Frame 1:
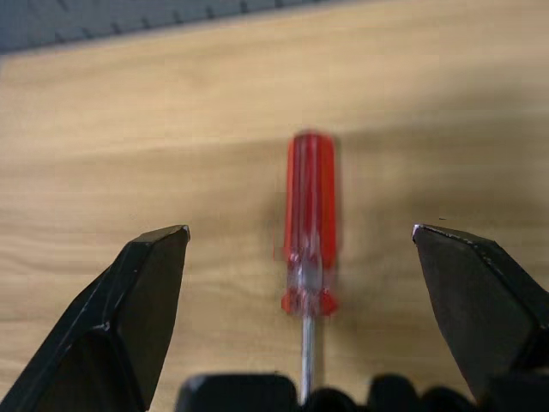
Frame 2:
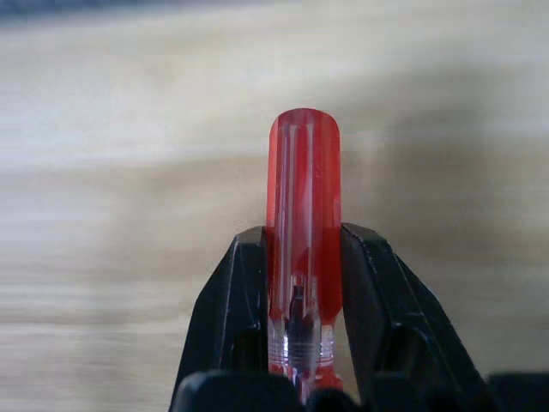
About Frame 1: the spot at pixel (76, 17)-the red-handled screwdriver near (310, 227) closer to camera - The red-handled screwdriver near (310, 227)
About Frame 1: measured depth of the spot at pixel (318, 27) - 20.7 cm
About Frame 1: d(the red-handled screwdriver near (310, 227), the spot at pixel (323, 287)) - 2.5 cm
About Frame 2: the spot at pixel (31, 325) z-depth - 14.3 cm
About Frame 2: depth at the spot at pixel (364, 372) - 7.3 cm
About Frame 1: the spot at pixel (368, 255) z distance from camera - 14.6 cm
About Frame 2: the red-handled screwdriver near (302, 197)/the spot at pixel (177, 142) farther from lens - The spot at pixel (177, 142)
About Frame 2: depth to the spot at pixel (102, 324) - 13.8 cm
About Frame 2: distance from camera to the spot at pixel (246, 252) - 8.2 cm
